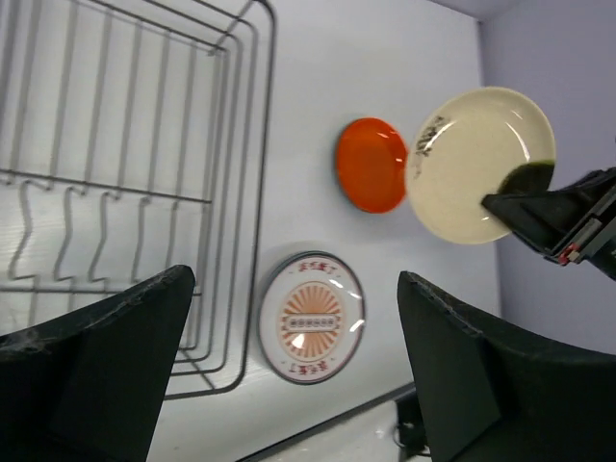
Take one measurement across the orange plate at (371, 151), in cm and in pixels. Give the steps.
Physical span ≈ 14.9 cm
Edges: (371, 118), (371, 212)
Span in pixels = 212 − 118 = 94 px
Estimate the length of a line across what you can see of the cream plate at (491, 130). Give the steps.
Physical span ≈ 15.2 cm
Edges: (432, 232), (519, 94)
Span in pixels = √((519 − 432)² + (232 − 94)²) = 163 px
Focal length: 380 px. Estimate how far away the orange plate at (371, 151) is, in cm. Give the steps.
Distance from the camera = focal length × physical span / span in pixels = 380 × 14.9 / 94 = 60.2 cm
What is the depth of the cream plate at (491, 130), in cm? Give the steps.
Distance from the camera = focal length × physical span / span in pixels = 380 × 15.2 / 163 = 35.4 cm
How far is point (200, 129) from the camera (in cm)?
46.3
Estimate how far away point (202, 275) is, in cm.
46.2
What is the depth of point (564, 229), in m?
0.359
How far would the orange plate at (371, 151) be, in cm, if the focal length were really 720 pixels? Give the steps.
Distance from the camera = focal length × physical span / span in pixels = 720 × 14.9 / 94 = 114.1 cm
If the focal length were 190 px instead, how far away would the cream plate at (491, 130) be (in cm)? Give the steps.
Distance from the camera = focal length × physical span / span in pixels = 190 × 15.2 / 163 = 17.7 cm
